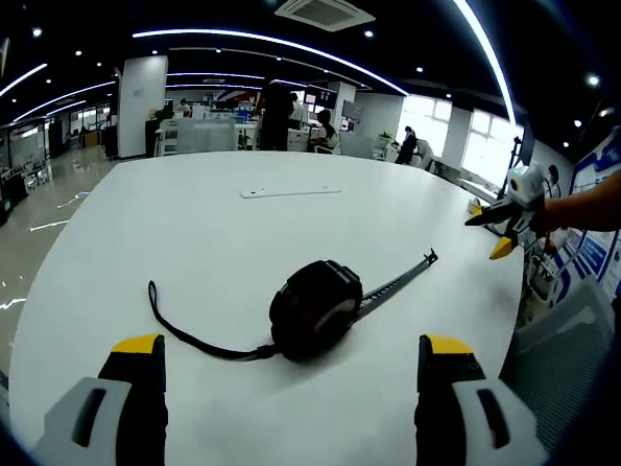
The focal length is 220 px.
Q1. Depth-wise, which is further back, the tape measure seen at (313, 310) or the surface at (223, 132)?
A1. the surface at (223, 132)

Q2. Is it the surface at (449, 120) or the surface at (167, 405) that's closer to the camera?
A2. the surface at (167, 405)

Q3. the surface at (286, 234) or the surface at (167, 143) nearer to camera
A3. the surface at (286, 234)

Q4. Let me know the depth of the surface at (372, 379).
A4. 6.7 inches

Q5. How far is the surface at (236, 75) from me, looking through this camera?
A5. 198.7 inches

